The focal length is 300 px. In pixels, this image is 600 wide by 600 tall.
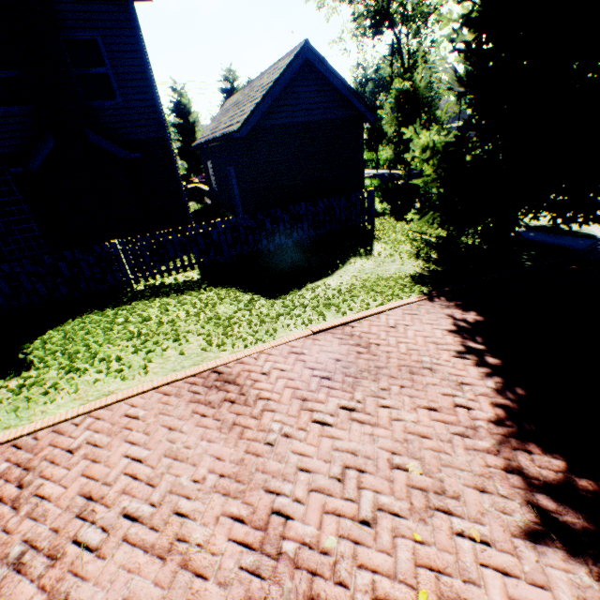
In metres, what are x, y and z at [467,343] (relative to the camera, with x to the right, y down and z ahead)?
(2.97, 0.77, 5.32)

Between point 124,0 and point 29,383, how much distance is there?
9.93 m

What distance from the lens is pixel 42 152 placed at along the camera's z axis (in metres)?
8.04

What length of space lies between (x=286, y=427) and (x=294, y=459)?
0.46 m

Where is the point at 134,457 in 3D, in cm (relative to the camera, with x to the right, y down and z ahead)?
(-200, 190, 362)

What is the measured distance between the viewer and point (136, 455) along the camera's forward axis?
365cm

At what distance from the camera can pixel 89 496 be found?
323 centimetres

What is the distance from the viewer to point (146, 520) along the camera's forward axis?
2965 millimetres

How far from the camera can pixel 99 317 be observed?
672cm

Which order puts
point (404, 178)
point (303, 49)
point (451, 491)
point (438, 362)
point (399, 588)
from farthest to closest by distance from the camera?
point (404, 178)
point (303, 49)
point (438, 362)
point (451, 491)
point (399, 588)

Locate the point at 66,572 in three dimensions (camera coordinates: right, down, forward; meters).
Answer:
(-2.05, 2.39, 2.63)

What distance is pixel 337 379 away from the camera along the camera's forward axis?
4.61 m

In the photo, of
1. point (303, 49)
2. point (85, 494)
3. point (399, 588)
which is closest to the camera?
point (399, 588)

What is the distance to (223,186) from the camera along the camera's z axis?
15.5 m

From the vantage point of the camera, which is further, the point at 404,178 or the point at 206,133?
the point at 404,178

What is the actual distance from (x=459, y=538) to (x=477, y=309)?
4.92 metres

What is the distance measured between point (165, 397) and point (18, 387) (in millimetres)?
2564

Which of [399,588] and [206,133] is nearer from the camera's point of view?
[399,588]

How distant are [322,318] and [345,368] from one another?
1.74 m

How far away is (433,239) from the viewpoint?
36.3 feet

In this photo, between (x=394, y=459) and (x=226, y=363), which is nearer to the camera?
(x=394, y=459)

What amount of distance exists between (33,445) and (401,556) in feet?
14.9

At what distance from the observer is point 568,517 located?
109 inches
